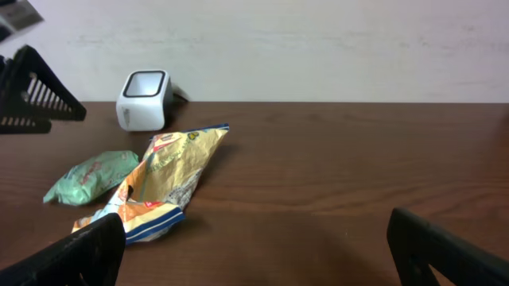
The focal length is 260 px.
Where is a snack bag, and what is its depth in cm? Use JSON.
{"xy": [160, 189], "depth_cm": 32.5}
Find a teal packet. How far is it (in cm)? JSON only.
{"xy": [94, 175], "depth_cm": 33.0}
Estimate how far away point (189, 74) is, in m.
0.592
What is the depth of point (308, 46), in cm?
54.5
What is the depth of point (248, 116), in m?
0.541
